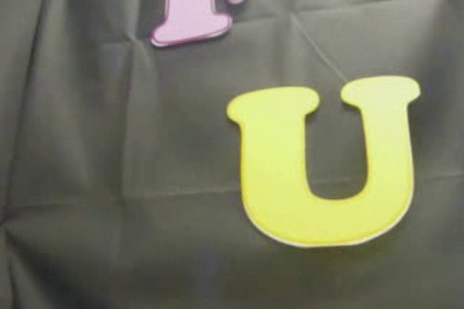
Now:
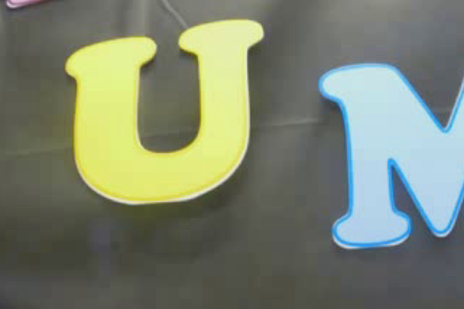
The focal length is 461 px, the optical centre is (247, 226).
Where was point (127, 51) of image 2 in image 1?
[290, 100]
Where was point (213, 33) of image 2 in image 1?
[373, 89]
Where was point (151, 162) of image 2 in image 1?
[320, 208]
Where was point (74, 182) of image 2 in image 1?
[241, 224]
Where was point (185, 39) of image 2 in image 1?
[347, 93]
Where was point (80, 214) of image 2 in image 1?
[238, 252]
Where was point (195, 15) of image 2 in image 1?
[351, 68]
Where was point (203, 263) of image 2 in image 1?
[367, 301]
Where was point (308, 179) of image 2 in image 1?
[458, 226]
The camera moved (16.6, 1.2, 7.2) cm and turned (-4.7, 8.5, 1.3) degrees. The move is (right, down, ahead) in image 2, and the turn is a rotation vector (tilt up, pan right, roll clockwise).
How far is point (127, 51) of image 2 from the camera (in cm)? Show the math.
Match in image 1: (290, 100)
Lens distortion: too large to triangulate
Depth ≈ 75.1 cm
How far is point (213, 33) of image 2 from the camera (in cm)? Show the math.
Match in image 1: (373, 89)
Lens distortion: too large to triangulate
Depth ≈ 73.1 cm
